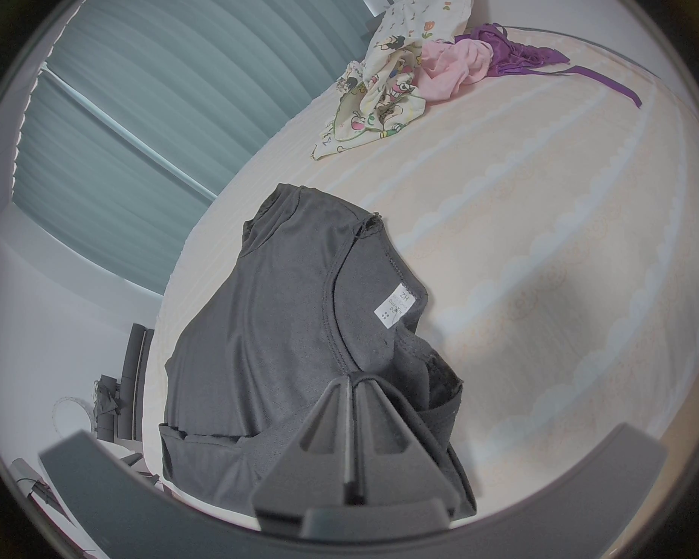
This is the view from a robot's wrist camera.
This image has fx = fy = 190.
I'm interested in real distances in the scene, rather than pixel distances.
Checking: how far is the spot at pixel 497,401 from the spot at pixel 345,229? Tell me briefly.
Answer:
Looks like 191 millimeters.
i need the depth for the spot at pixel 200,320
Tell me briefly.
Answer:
337 millimeters, roughly.
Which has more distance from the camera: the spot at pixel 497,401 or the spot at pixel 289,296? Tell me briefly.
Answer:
the spot at pixel 289,296
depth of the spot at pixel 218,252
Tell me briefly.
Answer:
Roughly 459 millimeters from the viewpoint.
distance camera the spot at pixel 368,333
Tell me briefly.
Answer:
146 millimeters, roughly.
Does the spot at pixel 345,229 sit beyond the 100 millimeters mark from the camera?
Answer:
Yes.
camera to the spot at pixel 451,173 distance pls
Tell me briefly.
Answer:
About 163 millimeters.
